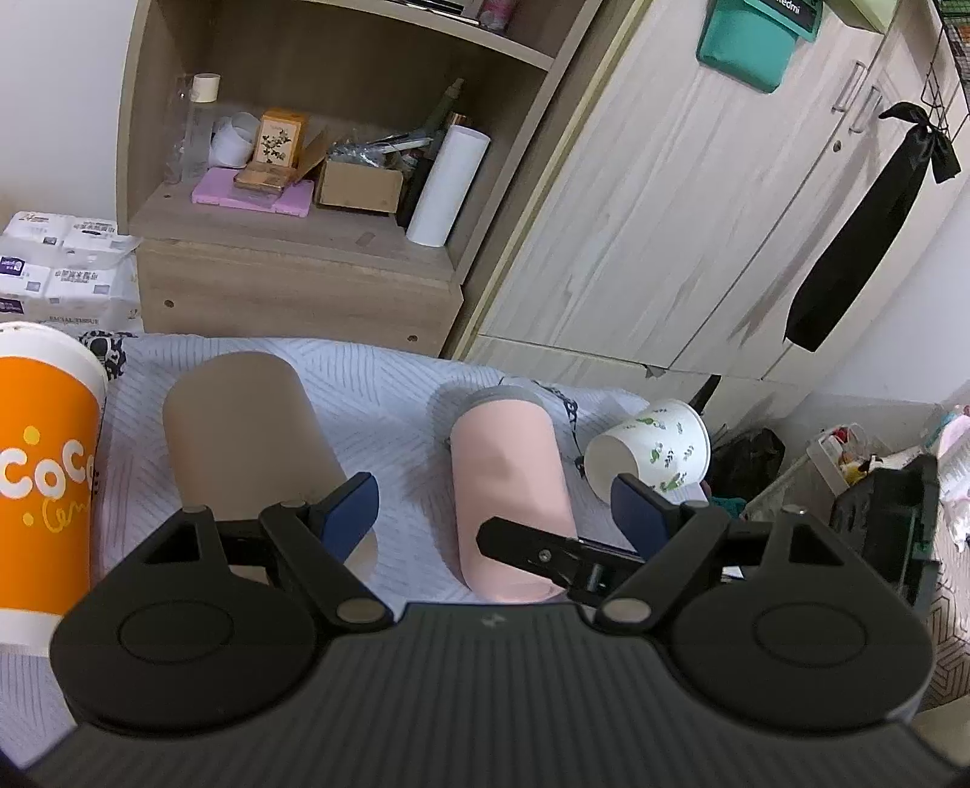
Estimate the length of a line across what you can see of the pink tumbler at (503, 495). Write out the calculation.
Physical span ≈ 5.9 cm
Edges: (455, 499), (567, 490)
Span in pixels = √((567 − 455)² + (499 − 490)²) = 112 px
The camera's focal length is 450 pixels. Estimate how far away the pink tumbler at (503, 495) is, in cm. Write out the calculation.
Depth = focal length × physical span / span in pixels = 450 × 5.9 / 112 = 23.7 cm
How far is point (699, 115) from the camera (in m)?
0.426
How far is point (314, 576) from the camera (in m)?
0.068
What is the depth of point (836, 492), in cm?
73.7
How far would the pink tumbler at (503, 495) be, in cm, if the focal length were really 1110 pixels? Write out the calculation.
Depth = focal length × physical span / span in pixels = 1110 × 5.9 / 112 = 58.5 cm
